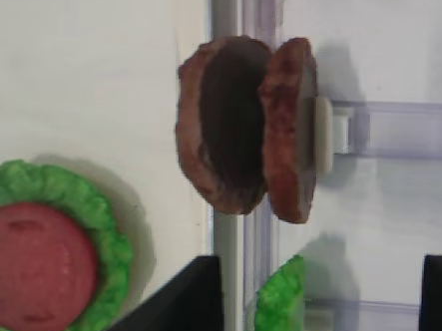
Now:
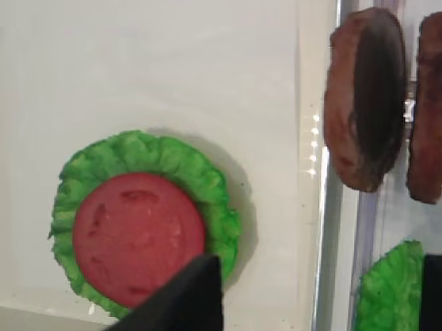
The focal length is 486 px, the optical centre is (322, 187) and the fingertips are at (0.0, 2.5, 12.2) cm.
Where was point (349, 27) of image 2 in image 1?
[195, 60]
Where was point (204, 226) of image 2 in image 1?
[94, 252]
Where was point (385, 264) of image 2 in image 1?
[280, 277]
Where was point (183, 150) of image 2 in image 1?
[67, 177]
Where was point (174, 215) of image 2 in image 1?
[61, 244]
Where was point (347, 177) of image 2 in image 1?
[212, 203]
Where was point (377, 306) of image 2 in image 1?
[275, 318]
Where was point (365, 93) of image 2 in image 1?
[218, 123]
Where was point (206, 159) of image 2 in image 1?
[90, 185]
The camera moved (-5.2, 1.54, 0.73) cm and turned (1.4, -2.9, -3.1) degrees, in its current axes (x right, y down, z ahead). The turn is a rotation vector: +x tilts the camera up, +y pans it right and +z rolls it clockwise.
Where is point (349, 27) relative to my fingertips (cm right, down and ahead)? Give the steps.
In image 1: (195, 60)
Lens distortion: small
With the camera's turn undone = (195, 60) rotated by (-1.4, 2.9, 3.1) degrees = (228, 68)
Shift in x = 228 - 349 = -121 px
Pixels from centre = 228 - 322 = -94 px
Depth = (focal length * move right - pixels from centre * move ahead) / shift = (486 * (-5.2) - (-94) * 0.73) / (-121) = (-2527.2 - (-68.62)) / (-121) = -2458.58 / (-121) = 20.3 cm
Right of the camera = (x - centre x) * depth / focal length = (349 - 322) * 20.3 / 486 = 1.1 cm
Down from the camera = (y - centre y) * depth / focal length = (27 - 187) * 20.3 / 486 = -6.7 cm
Offset = (right, down, depth) - fingertips = (1.1, -6.7, 20.3) - (0.0, 2.5, 12.2) = (1.1, -9.2, 8.1) cm
Between the fingers? no
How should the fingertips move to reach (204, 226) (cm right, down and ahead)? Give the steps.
In image 1: (94, 252)
Lens distortion: small
With the camera's turn undone = (94, 252) rotated by (-1.4, 2.9, 3.1) degrees = (119, 251)
Shift in x = 119 - 204 = -85 px
Pixels from centre = 119 - 322 = -203 px
Depth = (focal length * move right - pixels from centre * move ahead) / shift = (486 * (-5.2) - (-203) * 0.73) / (-85) = (-2527.2 - (-148.19)) / (-85) = -2379.01 / (-85) = 28.0 cm
Right of the camera = (x - centre x) * depth / focal length = (204 - 322) * 28.0 / 486 = -6.8 cm
Down from the camera = (y - centre y) * depth / focal length = (226 - 187) * 28.0 / 486 = 2.2 cm
Offset = (right, down, depth) - fingertips = (-6.8, 2.2, 28.0) - (0.0, 2.5, 12.2) = (-6.8, -0.3, 15.8) cm
Between the fingers? no
